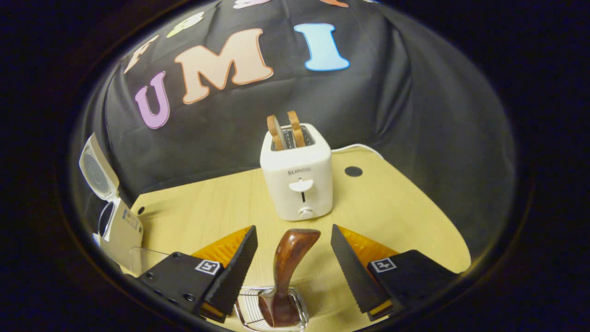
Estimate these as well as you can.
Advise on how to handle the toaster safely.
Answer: Avoid touching its slots, which may be hot.
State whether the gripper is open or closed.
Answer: It is open.
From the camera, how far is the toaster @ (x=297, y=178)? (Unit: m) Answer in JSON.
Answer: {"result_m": 0.235}
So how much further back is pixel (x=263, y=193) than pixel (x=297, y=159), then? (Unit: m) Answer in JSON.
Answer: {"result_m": 0.182}
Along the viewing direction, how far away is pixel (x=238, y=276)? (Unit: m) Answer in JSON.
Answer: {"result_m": 0.074}
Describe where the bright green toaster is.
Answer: The toaster is white, not bright green, and it stands on the table in front of the gripper.
